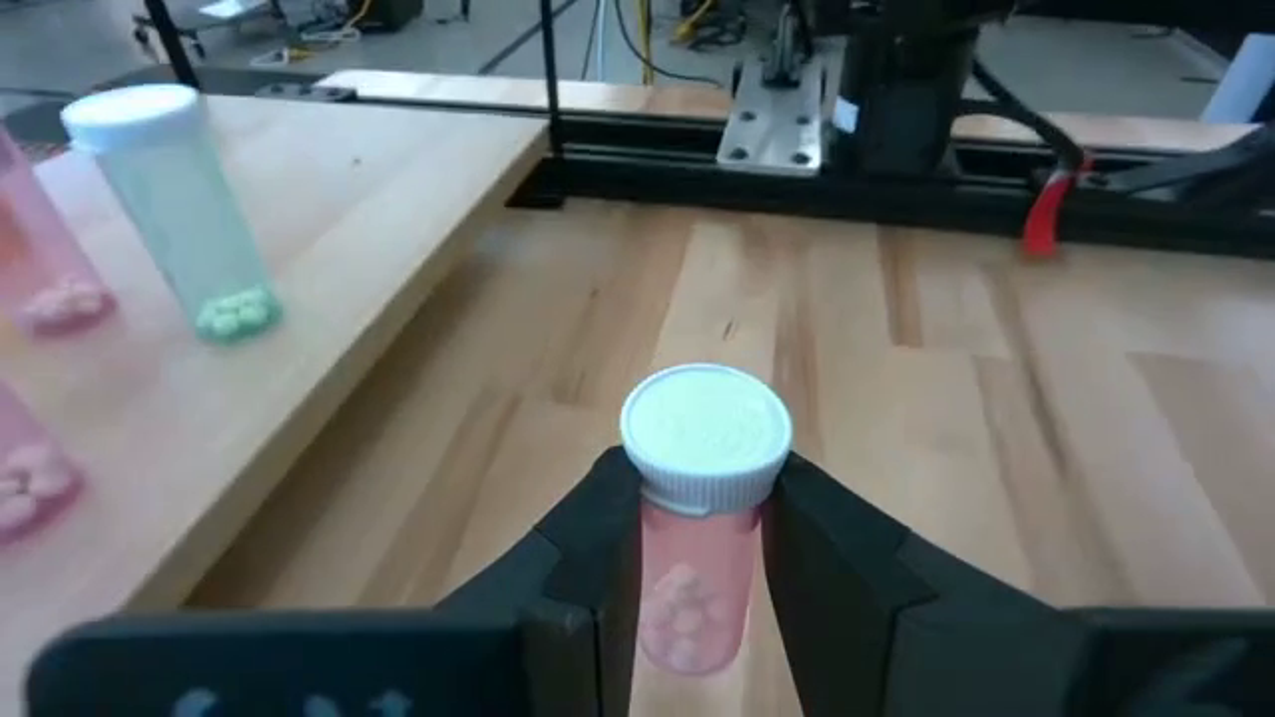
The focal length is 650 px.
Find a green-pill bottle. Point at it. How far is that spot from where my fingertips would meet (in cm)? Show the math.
Where the fingertips would meet: at (703, 477), depth ~ 11.0 cm
Green-pill bottle: at (178, 200), depth ~ 15.6 cm
Forward = object depth - fingertip depth = 15.6 - 11.0 = 4.6 cm
Right of the fingertips ~ -12.4 cm
Down from the fingertips ~ -5.9 cm
Total distance = sqrt(forward**2 + right**2 + down**2) = sqrt(4.6**2 + (-12.4)**2 + (-5.9)**2) = 14.5 cm
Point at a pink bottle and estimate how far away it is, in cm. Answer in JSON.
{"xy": [696, 506], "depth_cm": 9.4}
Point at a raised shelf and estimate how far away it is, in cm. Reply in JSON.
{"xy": [299, 220], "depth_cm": 23.2}
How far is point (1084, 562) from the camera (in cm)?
17.5
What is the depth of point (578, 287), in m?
0.28
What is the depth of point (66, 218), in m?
0.23
